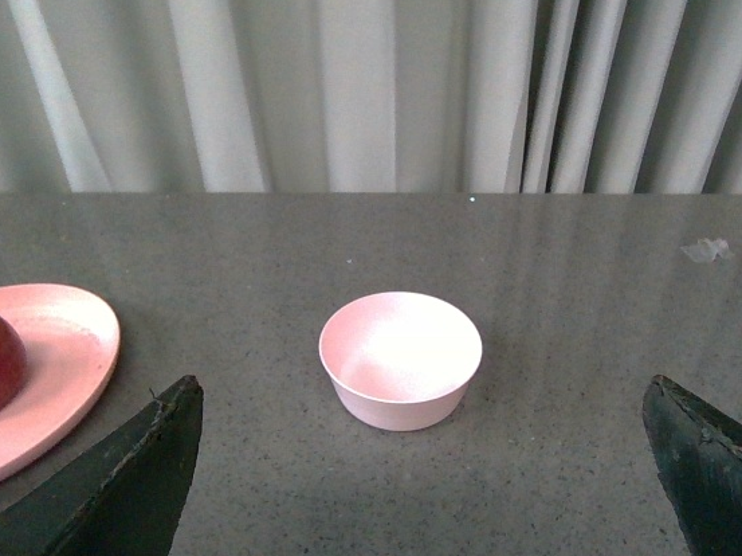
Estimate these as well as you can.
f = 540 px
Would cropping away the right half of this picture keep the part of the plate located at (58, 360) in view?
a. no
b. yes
b.
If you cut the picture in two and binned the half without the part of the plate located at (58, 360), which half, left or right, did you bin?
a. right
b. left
a.
